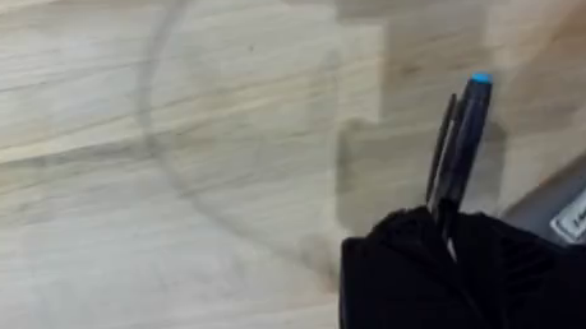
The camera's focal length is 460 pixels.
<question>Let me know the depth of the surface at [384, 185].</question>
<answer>30.9 centimetres</answer>
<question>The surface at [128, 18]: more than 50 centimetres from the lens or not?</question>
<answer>no</answer>
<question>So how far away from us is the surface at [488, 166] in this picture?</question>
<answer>29.9 centimetres</answer>
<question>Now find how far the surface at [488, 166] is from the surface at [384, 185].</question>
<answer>6.9 centimetres</answer>
